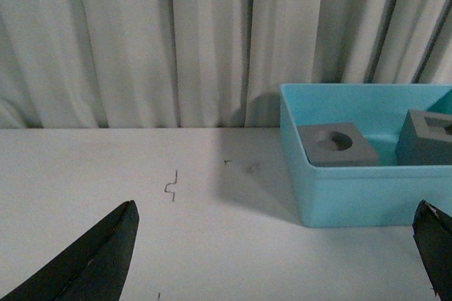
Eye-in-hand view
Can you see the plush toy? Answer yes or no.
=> No.
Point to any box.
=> (374, 196)
